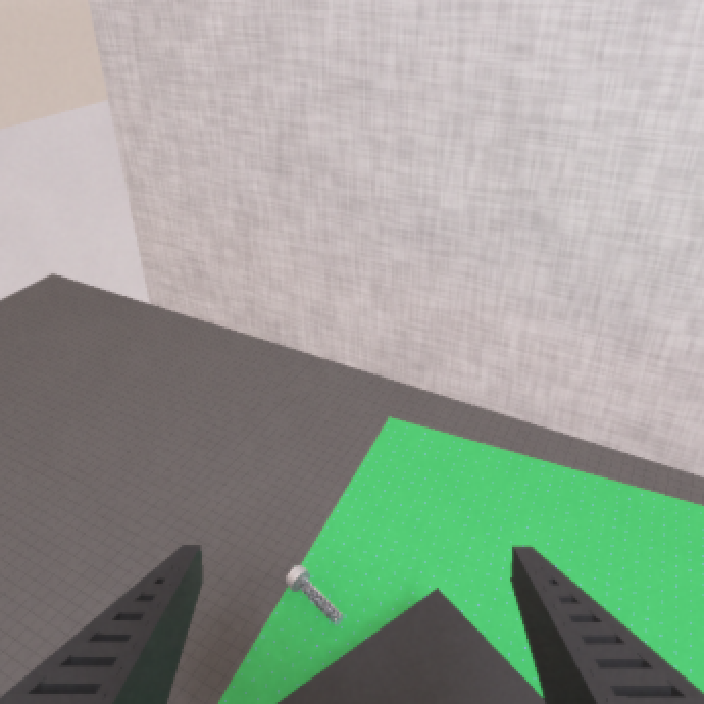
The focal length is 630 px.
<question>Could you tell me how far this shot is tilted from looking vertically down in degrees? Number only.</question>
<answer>55</answer>
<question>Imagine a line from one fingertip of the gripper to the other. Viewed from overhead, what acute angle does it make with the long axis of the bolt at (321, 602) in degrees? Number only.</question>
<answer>47</answer>
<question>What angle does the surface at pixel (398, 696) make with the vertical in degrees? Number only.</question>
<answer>90</answer>
